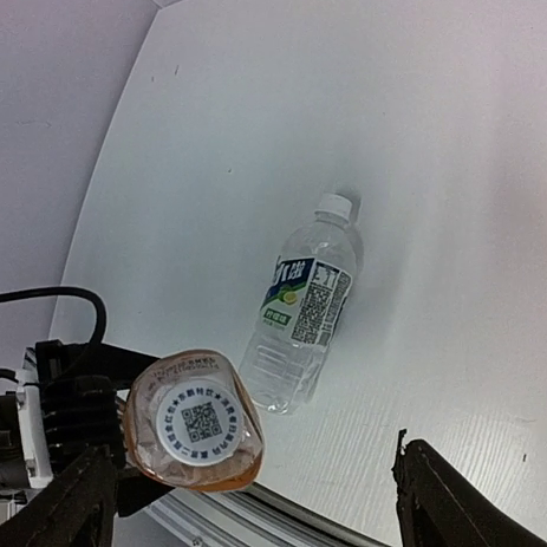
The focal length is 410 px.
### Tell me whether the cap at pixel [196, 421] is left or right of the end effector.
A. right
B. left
B.

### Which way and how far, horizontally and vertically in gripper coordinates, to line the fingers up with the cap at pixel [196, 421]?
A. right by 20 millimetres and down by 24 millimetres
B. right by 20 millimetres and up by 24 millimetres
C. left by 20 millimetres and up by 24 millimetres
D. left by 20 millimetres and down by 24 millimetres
D.

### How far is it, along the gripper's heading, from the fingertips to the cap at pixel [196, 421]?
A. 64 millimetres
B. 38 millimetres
B.

